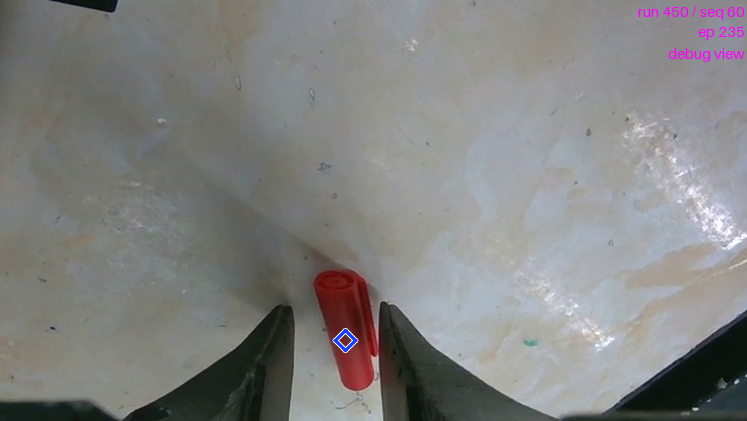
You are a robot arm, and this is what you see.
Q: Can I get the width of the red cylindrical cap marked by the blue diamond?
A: Approximately 14 millimetres.
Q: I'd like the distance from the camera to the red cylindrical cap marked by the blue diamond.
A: Approximately 152 millimetres.
